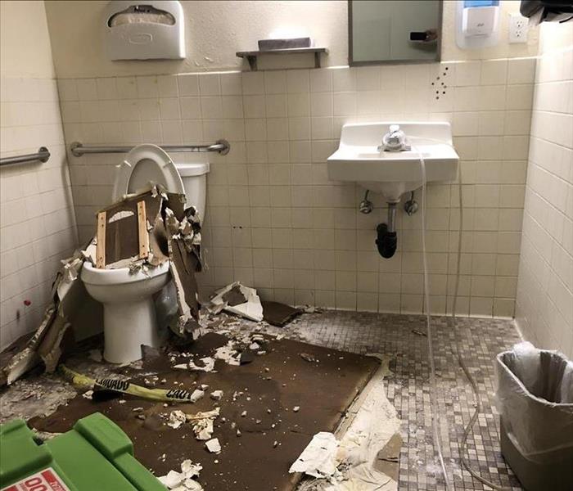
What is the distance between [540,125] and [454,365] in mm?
1066

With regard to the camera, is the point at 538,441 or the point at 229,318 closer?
the point at 538,441

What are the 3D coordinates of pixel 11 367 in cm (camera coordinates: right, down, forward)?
(-112, 50, 213)

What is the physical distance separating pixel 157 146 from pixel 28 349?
3.77ft

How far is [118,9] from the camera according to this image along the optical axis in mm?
2572

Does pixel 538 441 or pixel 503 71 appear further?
pixel 503 71

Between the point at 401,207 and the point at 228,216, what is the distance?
2.95ft

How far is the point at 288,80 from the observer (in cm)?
252

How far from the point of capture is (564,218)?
1.84m

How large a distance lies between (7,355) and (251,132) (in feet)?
5.04

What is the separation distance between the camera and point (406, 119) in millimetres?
2461

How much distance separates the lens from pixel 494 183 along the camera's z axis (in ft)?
8.05

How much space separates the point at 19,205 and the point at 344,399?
5.83ft

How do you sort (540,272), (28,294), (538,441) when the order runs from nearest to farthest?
1. (538,441)
2. (540,272)
3. (28,294)

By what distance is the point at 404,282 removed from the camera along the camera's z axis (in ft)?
8.80

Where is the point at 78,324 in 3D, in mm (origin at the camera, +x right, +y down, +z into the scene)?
(-987, 374, 2469)

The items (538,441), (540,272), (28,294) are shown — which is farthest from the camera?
(28,294)

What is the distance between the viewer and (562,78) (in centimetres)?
191

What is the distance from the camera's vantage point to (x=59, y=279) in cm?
226

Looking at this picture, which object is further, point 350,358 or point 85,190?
point 85,190

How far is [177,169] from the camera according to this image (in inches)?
99.3

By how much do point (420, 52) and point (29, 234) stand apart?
2.06 metres

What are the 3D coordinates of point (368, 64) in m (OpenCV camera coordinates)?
(0.38, -0.84, 2.43)
